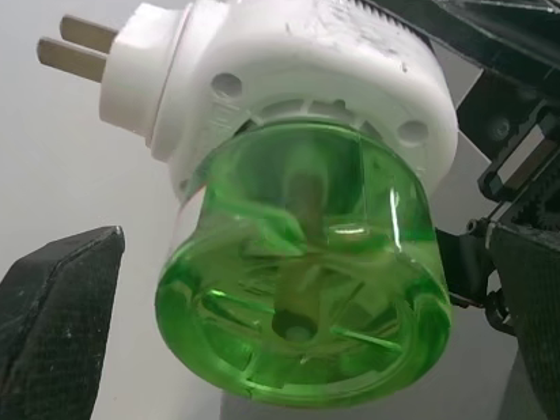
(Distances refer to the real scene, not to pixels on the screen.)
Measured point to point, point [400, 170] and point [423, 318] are 2.7 cm apart.
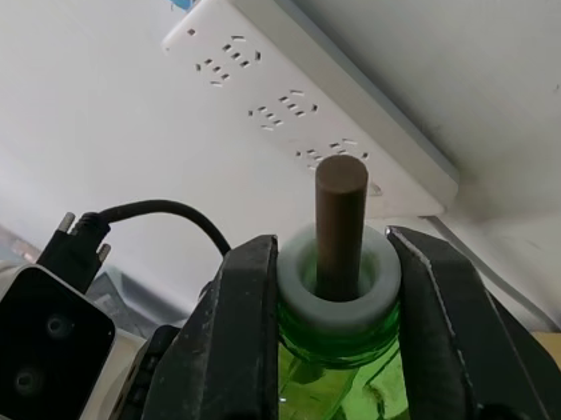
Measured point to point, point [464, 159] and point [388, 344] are 23.5 cm apart.
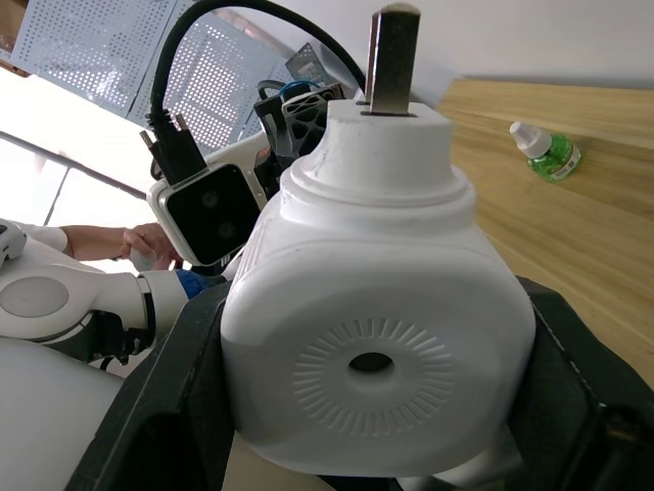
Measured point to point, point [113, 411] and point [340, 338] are 3.7 cm apart.
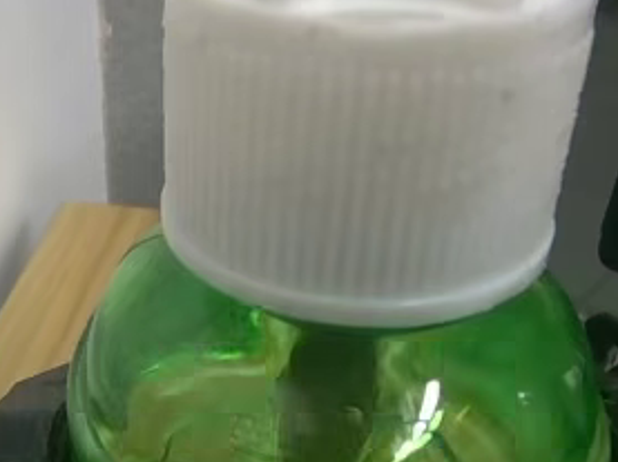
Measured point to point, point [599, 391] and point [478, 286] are 2.0 cm apart.
